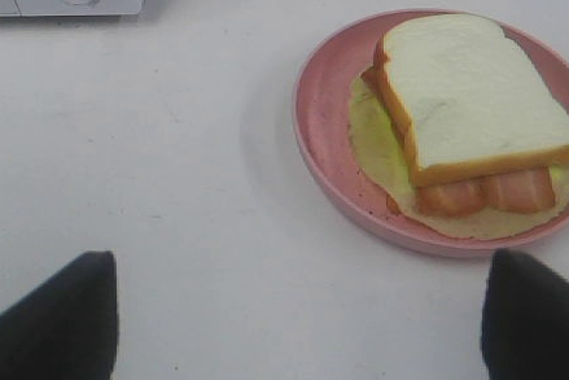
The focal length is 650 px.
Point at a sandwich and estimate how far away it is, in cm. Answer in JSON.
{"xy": [460, 129], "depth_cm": 39.8}
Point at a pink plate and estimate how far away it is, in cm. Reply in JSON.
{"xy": [322, 90], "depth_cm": 46.7}
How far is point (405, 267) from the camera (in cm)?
39.4
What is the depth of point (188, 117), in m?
0.466
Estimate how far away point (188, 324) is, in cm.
36.8
